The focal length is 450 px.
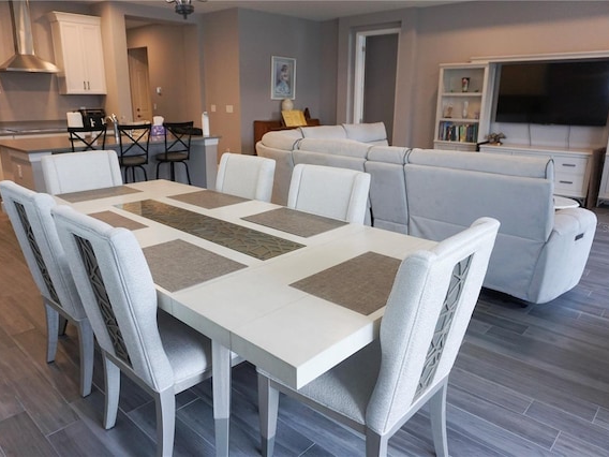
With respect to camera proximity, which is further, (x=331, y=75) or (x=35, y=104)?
(x=331, y=75)

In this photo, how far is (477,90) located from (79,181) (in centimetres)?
573

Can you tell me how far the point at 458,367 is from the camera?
228cm

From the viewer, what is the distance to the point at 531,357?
7.76 feet

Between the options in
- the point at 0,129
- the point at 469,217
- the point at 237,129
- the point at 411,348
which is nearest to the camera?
the point at 411,348

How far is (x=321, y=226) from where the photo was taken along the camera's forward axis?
2.06 metres

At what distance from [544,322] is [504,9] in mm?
5189

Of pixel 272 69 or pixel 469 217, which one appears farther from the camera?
pixel 272 69

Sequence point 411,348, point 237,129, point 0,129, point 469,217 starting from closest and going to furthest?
point 411,348 < point 469,217 < point 0,129 < point 237,129

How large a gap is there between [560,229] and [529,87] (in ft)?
13.8

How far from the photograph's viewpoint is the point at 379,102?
882cm

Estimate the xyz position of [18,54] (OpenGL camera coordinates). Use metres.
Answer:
(-3.88, 2.37, -5.99)

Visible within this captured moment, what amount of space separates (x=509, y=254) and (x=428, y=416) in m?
1.32

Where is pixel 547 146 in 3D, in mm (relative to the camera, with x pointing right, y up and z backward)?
(3348, 1132, -6191)

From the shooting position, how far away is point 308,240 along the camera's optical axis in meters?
1.87

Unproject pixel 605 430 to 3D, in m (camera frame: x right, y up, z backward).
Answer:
(1.24, -0.83, -1.85)

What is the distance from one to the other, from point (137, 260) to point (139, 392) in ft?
3.53

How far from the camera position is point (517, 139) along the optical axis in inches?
255

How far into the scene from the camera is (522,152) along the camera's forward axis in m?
5.97

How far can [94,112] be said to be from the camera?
20.6ft

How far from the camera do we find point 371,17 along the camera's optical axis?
739 centimetres

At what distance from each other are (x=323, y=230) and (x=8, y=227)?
4.12 m

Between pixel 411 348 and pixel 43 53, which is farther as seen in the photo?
pixel 43 53
